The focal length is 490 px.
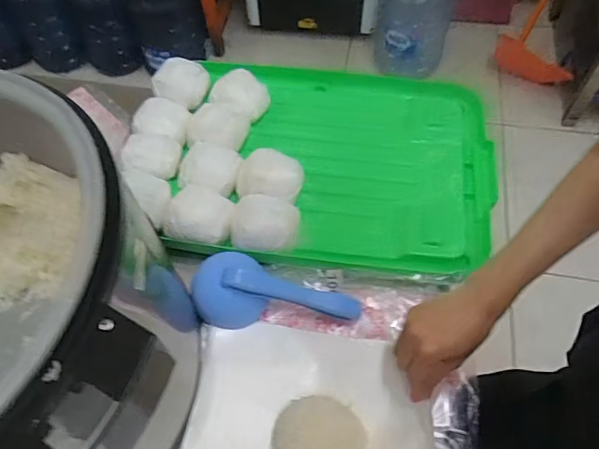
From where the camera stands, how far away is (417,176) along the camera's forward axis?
72.2cm

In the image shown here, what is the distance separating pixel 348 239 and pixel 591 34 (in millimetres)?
1593

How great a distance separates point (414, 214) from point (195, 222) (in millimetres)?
297

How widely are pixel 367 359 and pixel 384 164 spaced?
0.298 m

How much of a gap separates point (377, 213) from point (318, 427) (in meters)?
0.300

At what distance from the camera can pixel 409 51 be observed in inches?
72.60

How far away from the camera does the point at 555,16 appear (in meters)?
1.890

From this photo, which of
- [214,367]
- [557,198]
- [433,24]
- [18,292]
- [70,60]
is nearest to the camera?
[557,198]

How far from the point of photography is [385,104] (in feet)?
2.629

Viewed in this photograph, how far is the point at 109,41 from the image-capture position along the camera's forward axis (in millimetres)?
2019

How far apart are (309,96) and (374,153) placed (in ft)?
0.532

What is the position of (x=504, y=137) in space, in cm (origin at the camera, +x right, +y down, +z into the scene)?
(71.2, -30.4, 176.1)

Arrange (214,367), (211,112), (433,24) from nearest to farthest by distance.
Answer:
(214,367), (211,112), (433,24)

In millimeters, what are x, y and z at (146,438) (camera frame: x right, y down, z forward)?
(-166, 231, 516)

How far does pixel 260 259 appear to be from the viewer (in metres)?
0.632

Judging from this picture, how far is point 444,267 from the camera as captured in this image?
624 millimetres

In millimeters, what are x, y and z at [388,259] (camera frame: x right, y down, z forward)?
(113, 45, 635)

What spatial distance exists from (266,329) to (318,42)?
5.963 feet

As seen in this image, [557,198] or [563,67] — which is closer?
[557,198]

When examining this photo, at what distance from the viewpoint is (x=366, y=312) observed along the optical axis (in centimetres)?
60.2

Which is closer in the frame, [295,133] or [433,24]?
[295,133]

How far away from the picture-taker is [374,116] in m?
0.790

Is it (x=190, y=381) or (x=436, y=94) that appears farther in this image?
(x=436, y=94)
